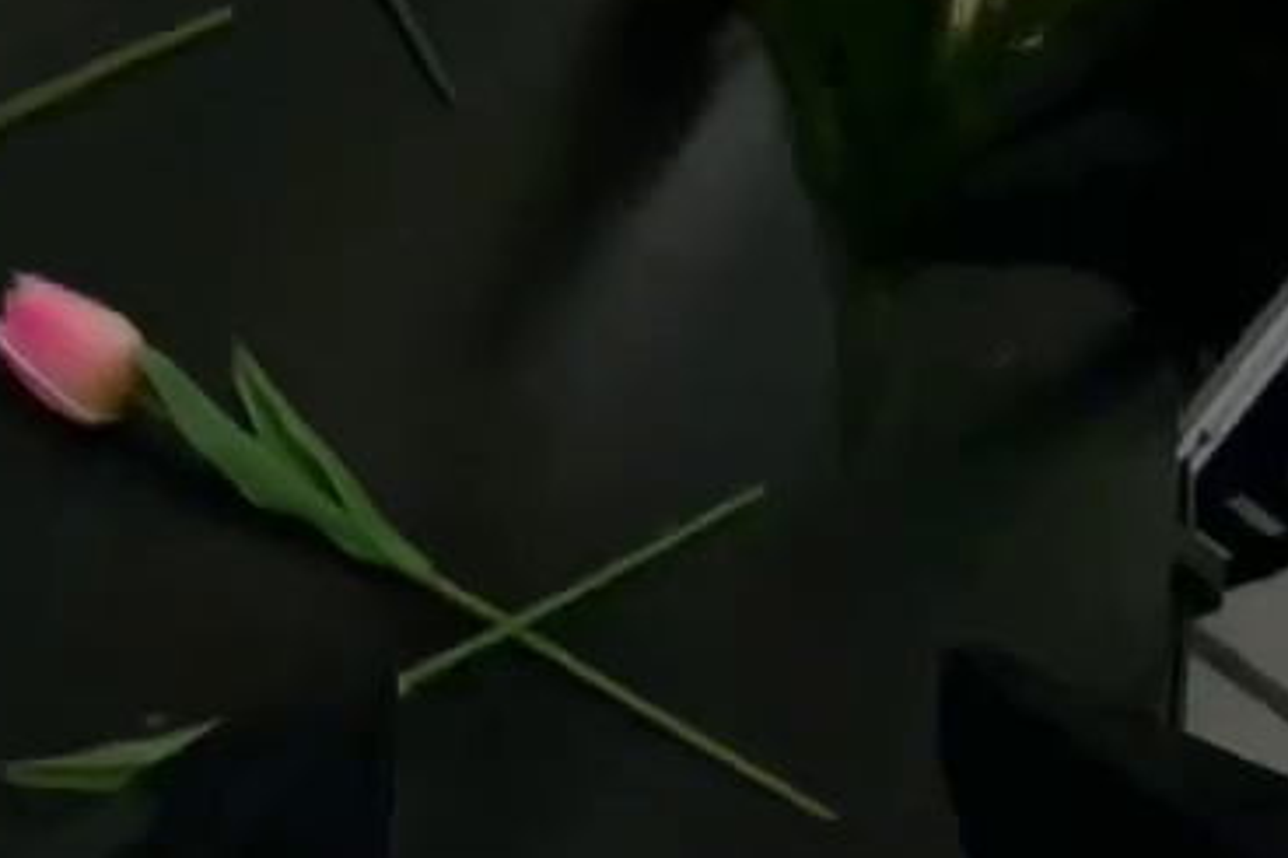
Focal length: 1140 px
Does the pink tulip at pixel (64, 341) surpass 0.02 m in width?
yes
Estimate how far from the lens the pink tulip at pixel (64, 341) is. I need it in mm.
From where the picture was taken, the pink tulip at pixel (64, 341) is about 339 mm away.
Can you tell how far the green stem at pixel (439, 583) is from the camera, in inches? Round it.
The green stem at pixel (439, 583) is at a depth of 15 in.
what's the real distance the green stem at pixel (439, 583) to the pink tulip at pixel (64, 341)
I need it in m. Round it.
The Euclidean distance from the green stem at pixel (439, 583) to the pink tulip at pixel (64, 341) measures 0.14 m.
